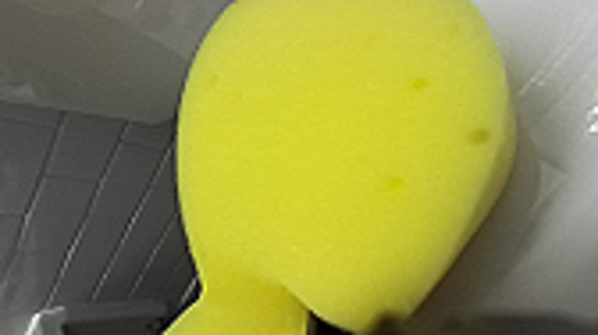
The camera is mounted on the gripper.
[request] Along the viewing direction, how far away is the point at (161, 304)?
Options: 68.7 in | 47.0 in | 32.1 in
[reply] 32.1 in
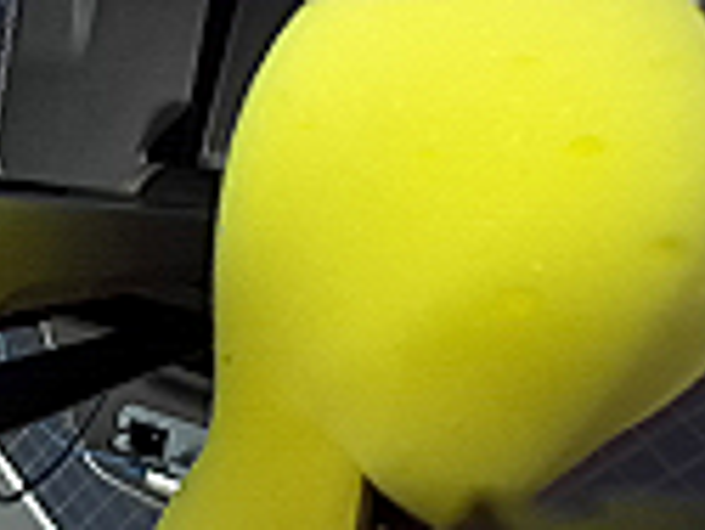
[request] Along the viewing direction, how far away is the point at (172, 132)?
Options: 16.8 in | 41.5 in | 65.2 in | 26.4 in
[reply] 16.8 in
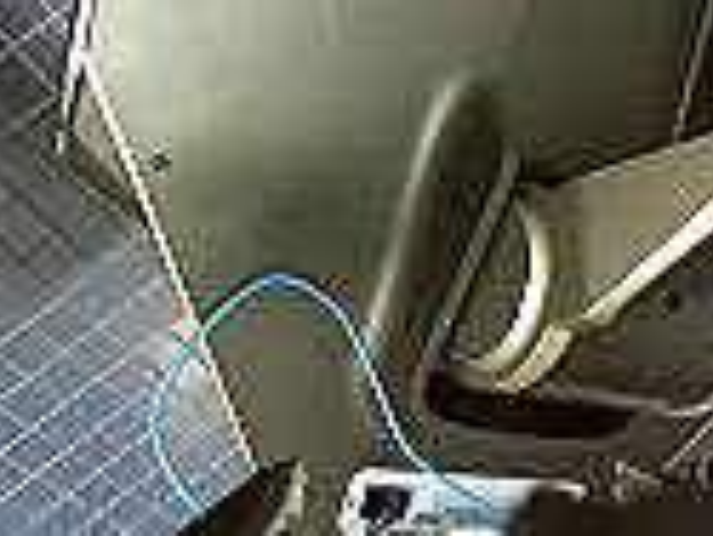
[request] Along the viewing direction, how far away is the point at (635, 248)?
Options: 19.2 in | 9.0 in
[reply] 9.0 in
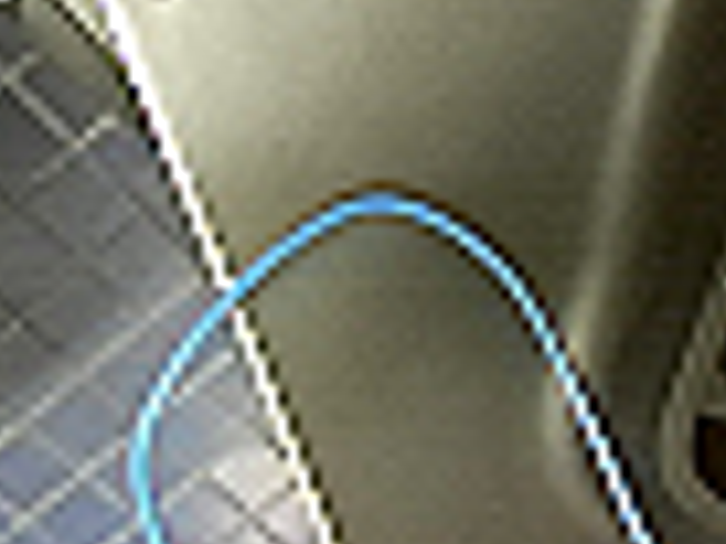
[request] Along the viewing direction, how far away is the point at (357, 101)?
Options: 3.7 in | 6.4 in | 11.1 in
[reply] 11.1 in
